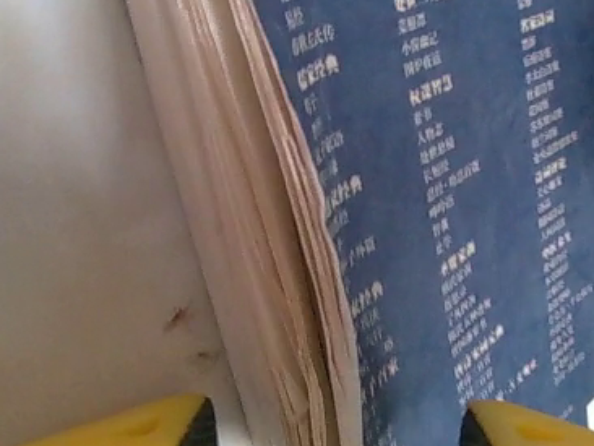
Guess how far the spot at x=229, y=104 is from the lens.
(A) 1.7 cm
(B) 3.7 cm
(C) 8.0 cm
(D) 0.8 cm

C

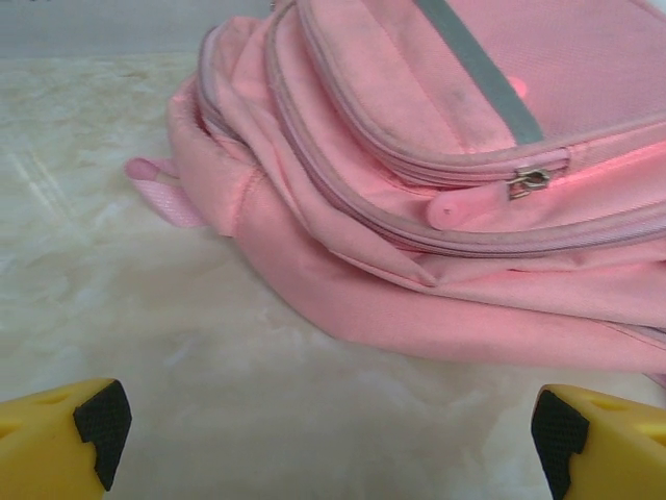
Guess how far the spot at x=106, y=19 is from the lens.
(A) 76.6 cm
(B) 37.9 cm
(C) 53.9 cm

B

